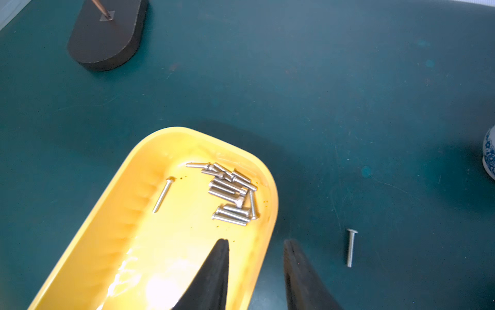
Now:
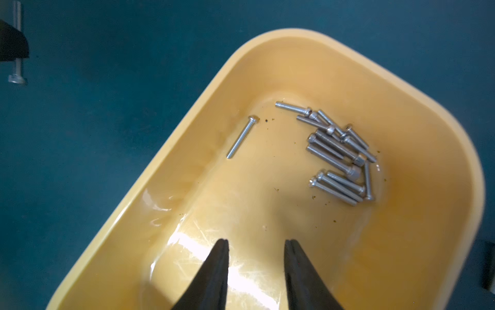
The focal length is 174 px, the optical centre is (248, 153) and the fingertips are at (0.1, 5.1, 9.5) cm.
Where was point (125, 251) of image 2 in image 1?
[70, 300]
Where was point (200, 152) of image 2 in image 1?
[124, 214]
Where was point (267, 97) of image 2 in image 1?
[179, 162]
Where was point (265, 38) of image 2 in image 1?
[152, 136]
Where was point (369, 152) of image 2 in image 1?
[251, 184]
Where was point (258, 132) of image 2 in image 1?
[175, 188]
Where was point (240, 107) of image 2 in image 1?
[155, 175]
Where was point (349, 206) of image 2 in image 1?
[242, 227]
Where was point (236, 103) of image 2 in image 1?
[148, 174]
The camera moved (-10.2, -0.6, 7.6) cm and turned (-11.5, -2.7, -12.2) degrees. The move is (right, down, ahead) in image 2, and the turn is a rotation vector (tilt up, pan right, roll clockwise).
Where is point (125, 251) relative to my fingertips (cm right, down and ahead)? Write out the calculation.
Match in image 1: (70, 300)
Lens distortion: small
Without the rotation = (70, 300) rotated by (11.5, 2.7, 12.2) degrees = (85, 212)
Parallax in x = 85 - 125 = -40 px
Pixels from centre = 85 - 248 = -163 px
Depth = (focal length * move right - pixels from centre * move ahead) / parallax = (174 * (-10.2) - (-163) * 7.6) / (-40) = (-1774.8 - (-1238.8)) / (-40) = -536 / (-40) = 13.4 cm
Right of the camera ≈ -9.5 cm
Down from the camera ≈ 7.0 cm
From the fingertips = (right, down, depth) - fingertips = (-9.5, 7.0, 13.4) - (0.1, 5.1, 9.5) = (-9.6, 1.9, 3.9) cm
Between the fingers? no
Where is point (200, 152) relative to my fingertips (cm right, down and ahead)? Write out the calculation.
Match in image 1: (124, 214)
Lens distortion: small
Without the rotation = (124, 214) rotated by (11.5, 2.7, 12.2) degrees = (134, 151)
Parallax in x = 134 - 200 = -66 px
Pixels from centre = 134 - 248 = -114 px
Depth = (focal length * move right - pixels from centre * move ahead) / parallax = (174 * (-10.2) - (-114) * 7.6) / (-66) = (-1774.8 - (-866.4)) / (-66) = -908.4 / (-66) = 13.8 cm
Right of the camera = (x - centre x) * depth / focal length = (200 - 248) * 13.8 / 174 = -3.8 cm
Down from the camera = (y - centre y) * depth / focal length = (152 - 153) * 13.8 / 174 = -0.1 cm
From the fingertips = (right, down, depth) - fingertips = (-3.8, -0.1, 13.8) - (0.1, 5.1, 9.5) = (-3.9, -5.2, 4.3) cm
Between the fingers? no
